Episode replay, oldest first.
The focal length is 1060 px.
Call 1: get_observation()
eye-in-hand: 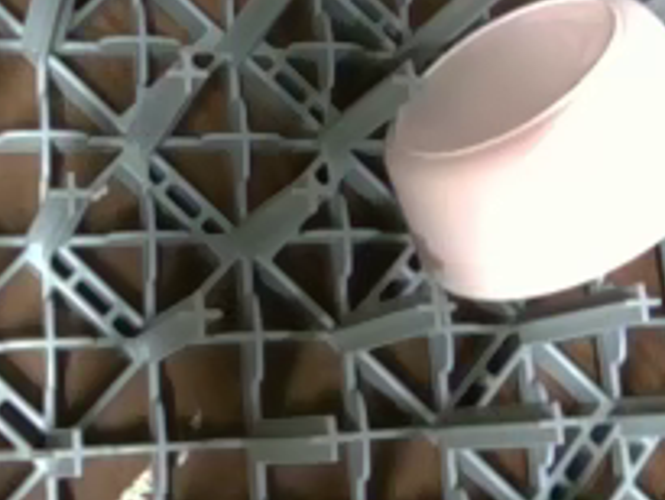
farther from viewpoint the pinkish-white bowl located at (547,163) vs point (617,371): point (617,371)
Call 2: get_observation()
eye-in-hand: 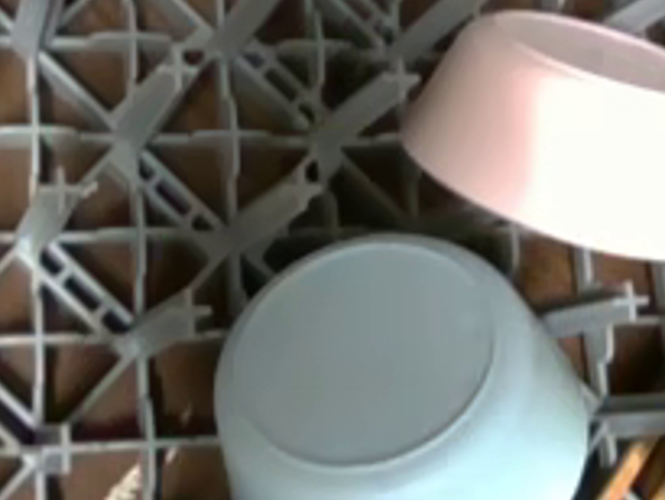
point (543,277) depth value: 0.453m
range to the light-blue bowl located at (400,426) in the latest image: 0.306m
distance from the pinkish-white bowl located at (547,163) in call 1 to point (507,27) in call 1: 0.054m
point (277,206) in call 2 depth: 0.402m
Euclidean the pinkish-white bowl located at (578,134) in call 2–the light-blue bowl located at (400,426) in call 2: 0.111m
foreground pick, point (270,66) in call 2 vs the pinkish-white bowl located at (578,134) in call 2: the pinkish-white bowl located at (578,134) in call 2
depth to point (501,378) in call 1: 0.427m
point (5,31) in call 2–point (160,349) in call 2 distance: 0.135m
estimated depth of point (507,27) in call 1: 0.366m
